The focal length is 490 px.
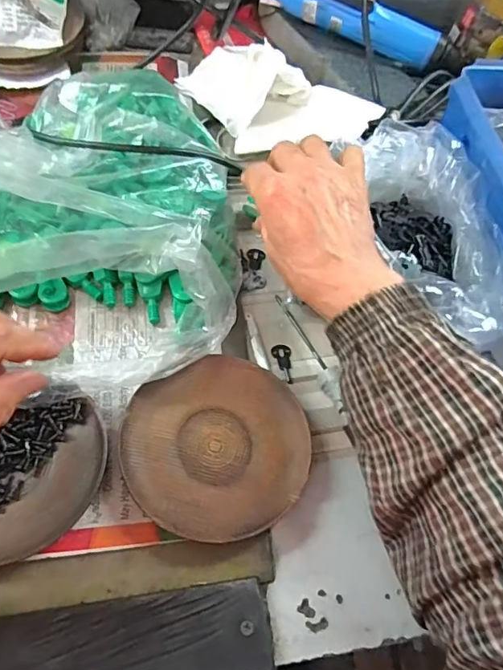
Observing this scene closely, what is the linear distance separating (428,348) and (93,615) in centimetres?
22.4

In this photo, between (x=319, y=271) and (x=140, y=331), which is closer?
(x=319, y=271)

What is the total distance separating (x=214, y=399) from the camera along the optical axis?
12.56 inches

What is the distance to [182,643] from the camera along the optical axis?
249 mm

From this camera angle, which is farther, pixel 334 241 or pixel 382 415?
pixel 334 241

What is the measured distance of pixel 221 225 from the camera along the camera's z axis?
1.243ft

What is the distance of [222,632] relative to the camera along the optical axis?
0.829 feet

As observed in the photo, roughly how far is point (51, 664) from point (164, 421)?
0.457 ft

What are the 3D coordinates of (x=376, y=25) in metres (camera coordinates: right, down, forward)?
(0.119, -0.295, 0.482)

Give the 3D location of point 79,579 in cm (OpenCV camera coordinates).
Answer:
(-9.6, 13.8, 26.3)

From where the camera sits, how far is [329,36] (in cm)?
50.2

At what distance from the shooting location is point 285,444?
30.5 cm

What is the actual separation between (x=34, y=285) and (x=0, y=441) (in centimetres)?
11.3

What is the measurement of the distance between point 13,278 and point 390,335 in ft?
0.819

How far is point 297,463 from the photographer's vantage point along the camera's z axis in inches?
11.70

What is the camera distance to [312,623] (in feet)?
0.887

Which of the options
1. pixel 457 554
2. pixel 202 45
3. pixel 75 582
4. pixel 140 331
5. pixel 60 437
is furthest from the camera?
pixel 202 45

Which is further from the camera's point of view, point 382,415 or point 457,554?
point 382,415

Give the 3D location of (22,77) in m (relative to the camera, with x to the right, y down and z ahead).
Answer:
(-0.213, -0.238, 0.451)

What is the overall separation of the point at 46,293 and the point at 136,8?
0.333 m

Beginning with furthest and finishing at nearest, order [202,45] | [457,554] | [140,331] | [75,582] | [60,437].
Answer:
[202,45], [140,331], [60,437], [75,582], [457,554]

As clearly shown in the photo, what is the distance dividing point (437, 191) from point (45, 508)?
372mm

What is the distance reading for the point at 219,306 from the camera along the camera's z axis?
333mm
